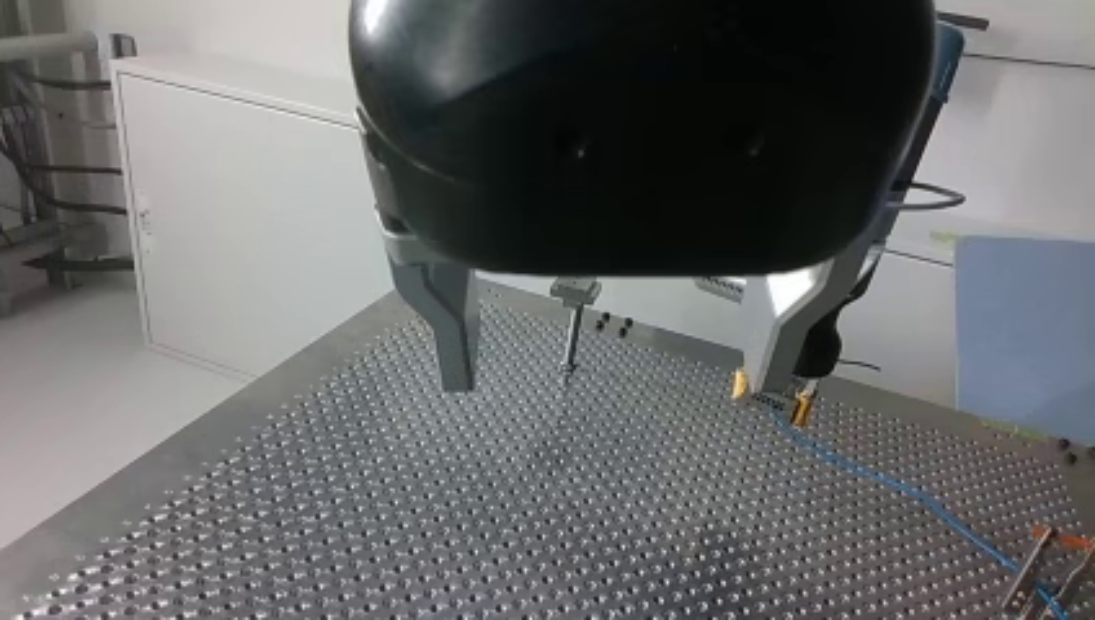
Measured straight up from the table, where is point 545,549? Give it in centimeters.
0.0
